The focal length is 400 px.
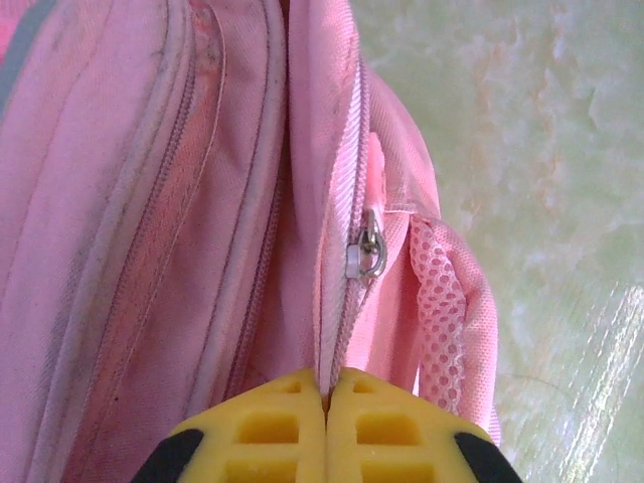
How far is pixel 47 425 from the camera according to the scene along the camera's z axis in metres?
0.10

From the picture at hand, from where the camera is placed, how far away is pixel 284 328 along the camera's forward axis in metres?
0.11

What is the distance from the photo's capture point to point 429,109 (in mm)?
229

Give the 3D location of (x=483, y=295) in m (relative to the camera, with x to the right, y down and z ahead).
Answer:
(0.042, 0.014, 0.102)

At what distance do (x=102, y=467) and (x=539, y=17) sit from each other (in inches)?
12.14

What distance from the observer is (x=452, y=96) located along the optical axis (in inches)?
9.06

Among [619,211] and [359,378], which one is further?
[619,211]

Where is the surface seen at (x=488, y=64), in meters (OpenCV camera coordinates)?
(0.100, -0.106, 0.235)

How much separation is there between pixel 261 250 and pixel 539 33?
23.4 centimetres

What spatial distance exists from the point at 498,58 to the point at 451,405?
217 mm

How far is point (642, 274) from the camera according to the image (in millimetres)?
193

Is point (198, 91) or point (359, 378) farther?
point (198, 91)

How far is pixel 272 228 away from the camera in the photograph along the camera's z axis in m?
0.11

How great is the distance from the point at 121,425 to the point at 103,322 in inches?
1.09

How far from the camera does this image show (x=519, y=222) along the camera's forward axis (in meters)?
0.20

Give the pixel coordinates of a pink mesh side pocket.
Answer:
[443,303]

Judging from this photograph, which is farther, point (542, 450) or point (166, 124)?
point (542, 450)

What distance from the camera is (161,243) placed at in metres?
0.11
